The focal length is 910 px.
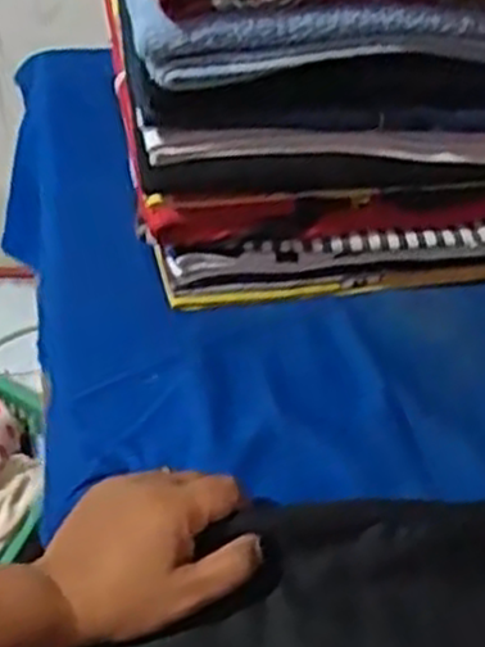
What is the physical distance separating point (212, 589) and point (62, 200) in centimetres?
36.2

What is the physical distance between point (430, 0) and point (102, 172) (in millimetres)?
300

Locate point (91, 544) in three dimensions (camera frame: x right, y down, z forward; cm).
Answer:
(-7.6, 11.1, 45.6)

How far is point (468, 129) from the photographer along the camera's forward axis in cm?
54.3

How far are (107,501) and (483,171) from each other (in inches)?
11.95

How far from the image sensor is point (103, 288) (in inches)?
25.36

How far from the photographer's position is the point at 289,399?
21.60 inches

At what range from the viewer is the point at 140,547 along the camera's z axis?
45.2cm

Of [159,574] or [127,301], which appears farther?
[127,301]

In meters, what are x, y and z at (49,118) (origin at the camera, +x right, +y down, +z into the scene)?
(-0.156, -0.165, 0.748)

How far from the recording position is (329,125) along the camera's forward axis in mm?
526

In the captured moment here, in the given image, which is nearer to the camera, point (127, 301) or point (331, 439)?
point (331, 439)

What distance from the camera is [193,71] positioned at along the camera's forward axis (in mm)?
483

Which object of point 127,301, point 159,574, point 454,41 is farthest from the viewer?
point 127,301

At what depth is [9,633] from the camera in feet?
1.343

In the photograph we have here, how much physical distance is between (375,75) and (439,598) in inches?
11.18

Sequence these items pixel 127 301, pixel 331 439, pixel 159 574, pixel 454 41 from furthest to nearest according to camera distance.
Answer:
pixel 127 301 → pixel 331 439 → pixel 454 41 → pixel 159 574

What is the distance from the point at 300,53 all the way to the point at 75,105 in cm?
29.8

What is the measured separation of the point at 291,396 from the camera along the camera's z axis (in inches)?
21.66

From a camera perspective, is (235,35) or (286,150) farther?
(286,150)

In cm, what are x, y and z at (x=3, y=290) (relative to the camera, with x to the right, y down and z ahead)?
(-44.8, -6.0, 171.8)

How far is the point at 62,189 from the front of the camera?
2.342ft

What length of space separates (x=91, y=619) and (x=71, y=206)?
35.6 centimetres
